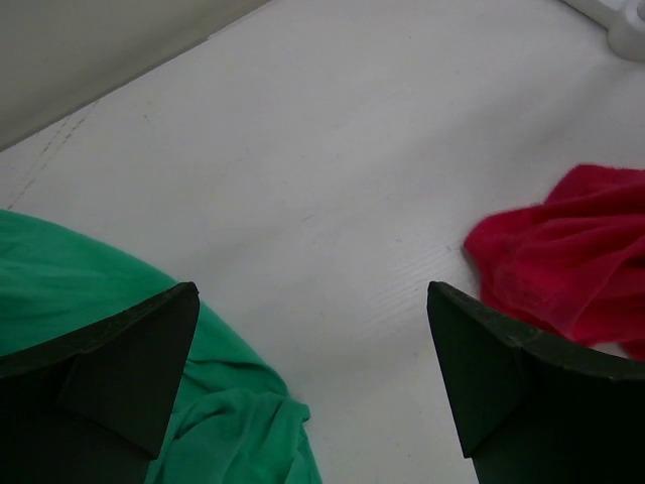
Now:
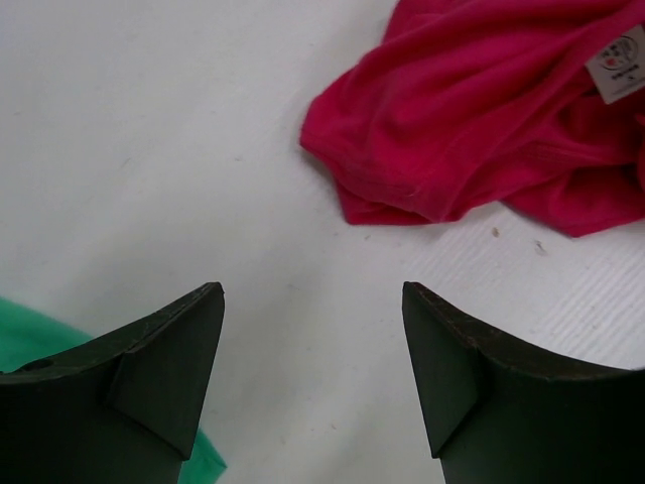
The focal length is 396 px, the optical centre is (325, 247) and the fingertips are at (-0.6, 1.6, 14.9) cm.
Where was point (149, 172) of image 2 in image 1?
[327, 230]
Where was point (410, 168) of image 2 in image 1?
[543, 281]
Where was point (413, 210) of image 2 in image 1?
[544, 319]
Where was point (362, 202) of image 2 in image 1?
[497, 302]
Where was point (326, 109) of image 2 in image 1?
[492, 224]
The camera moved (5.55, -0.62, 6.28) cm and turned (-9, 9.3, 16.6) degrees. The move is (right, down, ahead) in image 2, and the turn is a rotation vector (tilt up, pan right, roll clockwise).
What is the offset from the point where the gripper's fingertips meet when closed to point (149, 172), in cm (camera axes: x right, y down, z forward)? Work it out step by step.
Match in image 1: (327, 230)
Lens distortion: small
With the camera's turn undone = (327, 230) rotated by (9, -9.3, -16.6) degrees = (248, 176)
Shift in x = 248 - 149 = 99 px
Pixels from centre = 248 - 325 = -77 px
Depth = (focal length * move right - pixels from centre * move ahead) / shift = (396 * 5.55 - (-77) * 6.28) / 99 = (2197.8 - (-483.56)) / 99 = 2681.36 / 99 = 27.1 cm
Right of the camera = (x - centre x) * depth / focal length = (149 - 325) * 27.1 / 396 = -12.0 cm
Down from the camera = (y - centre y) * depth / focal length = (172 - 247) * 27.1 / 396 = -5.1 cm
Offset = (right, down, depth) - fingertips = (-12.0, -5.1, 27.1) - (-0.6, 1.6, 14.9) = (-11.4, -6.7, 12.2) cm
Between the fingers? no
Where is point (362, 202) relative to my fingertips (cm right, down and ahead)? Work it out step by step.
Match in image 1: (497, 302)
Lens distortion: small
With the camera's turn undone = (497, 302) rotated by (9, -9.3, -16.6) degrees = (425, 199)
Shift in x = 425 - 362 = 63 px
Pixels from centre = 425 - 325 = 100 px
Depth = (focal length * move right - pixels from centre * move ahead) / shift = (396 * 5.55 - 100 * 6.28) / 63 = (2197.8 - 628) / 63 = 1569.8 / 63 = 24.9 cm
Right of the camera = (x - centre x) * depth / focal length = (362 - 325) * 24.9 / 396 = 2.3 cm
Down from the camera = (y - centre y) * depth / focal length = (202 - 247) * 24.9 / 396 = -2.8 cm
Offset = (right, down, depth) - fingertips = (2.3, -2.8, 24.9) - (-0.6, 1.6, 14.9) = (2.9, -4.4, 10.0) cm
Between the fingers? no
